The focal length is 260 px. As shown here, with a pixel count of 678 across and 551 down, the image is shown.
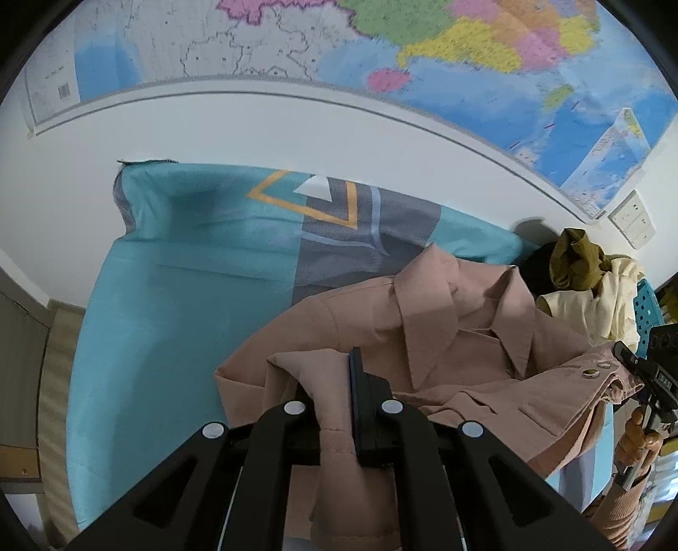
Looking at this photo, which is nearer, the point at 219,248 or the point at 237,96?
the point at 237,96

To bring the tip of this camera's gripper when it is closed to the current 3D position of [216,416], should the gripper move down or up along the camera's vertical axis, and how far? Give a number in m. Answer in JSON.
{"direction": "down", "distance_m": 0.073}

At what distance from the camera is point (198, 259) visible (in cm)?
25.1

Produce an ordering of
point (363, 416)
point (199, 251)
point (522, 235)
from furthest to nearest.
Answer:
point (522, 235) → point (199, 251) → point (363, 416)

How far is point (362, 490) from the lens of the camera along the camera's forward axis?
6.5 centimetres

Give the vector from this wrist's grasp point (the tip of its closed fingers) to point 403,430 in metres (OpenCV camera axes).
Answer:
(0.020, 0.009, -0.059)

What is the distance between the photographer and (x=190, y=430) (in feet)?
0.568

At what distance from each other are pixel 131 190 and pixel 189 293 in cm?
18.4

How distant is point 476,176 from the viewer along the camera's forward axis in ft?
0.874

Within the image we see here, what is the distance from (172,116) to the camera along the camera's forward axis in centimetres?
19.2

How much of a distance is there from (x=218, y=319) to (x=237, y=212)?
0.141 m

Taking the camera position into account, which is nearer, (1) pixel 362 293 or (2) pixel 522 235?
(1) pixel 362 293

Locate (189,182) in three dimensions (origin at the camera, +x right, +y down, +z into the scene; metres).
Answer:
(-0.182, -0.130, 0.260)

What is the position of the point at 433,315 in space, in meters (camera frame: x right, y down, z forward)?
(0.095, 0.027, 0.252)

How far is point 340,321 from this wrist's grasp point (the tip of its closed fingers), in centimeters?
9.6

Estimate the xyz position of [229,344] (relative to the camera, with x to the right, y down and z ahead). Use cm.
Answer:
(-10.0, 5.0, 22.0)

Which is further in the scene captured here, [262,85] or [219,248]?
[219,248]

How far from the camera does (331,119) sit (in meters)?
0.219

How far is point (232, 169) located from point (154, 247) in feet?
0.418

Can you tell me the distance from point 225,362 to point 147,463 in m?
0.130

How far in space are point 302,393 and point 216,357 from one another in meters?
0.148

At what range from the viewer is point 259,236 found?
0.295 meters

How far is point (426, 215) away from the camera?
12.42 inches

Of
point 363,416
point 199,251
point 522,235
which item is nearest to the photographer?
point 363,416

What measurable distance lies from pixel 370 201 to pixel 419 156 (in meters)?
0.082

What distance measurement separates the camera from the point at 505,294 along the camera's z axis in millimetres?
294

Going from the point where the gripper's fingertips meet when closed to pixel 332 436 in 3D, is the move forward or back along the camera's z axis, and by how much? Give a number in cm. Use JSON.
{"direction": "back", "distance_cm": 5.5}
